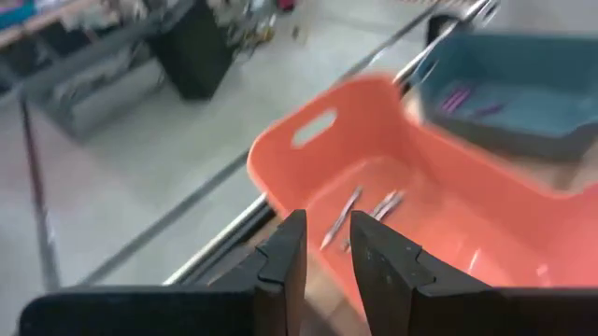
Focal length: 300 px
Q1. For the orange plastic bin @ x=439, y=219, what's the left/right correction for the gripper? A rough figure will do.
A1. 0.14 m right

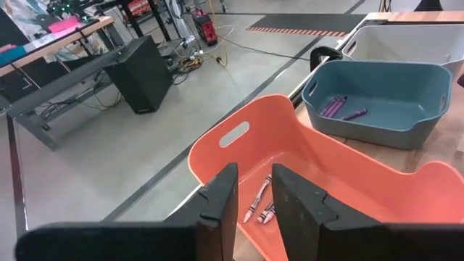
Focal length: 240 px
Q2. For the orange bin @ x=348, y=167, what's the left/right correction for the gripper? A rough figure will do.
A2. 0.15 m right

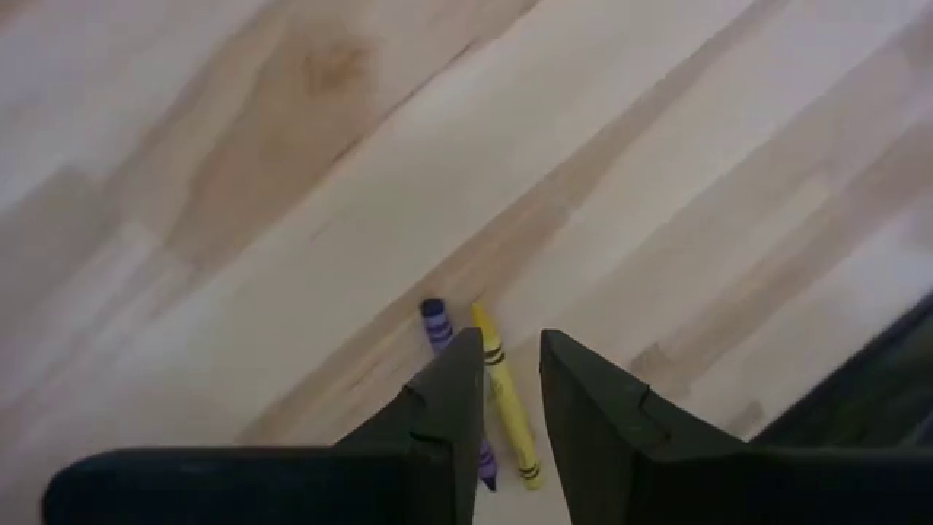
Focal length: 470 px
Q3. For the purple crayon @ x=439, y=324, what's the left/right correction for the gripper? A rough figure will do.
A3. 0.02 m left

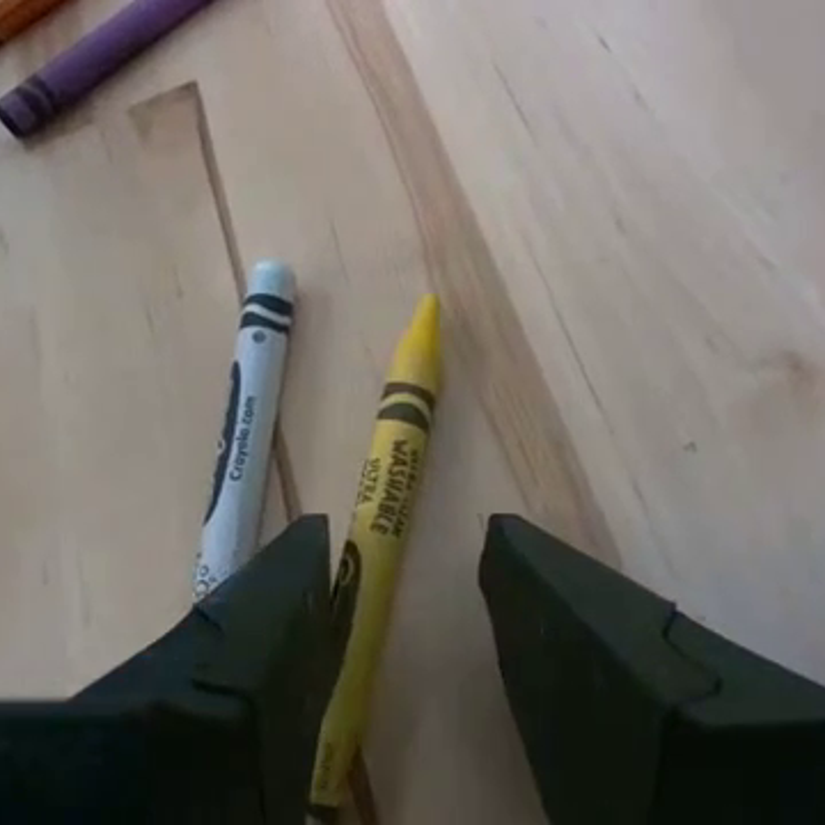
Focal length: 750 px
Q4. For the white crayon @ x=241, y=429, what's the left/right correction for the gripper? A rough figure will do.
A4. 0.03 m left

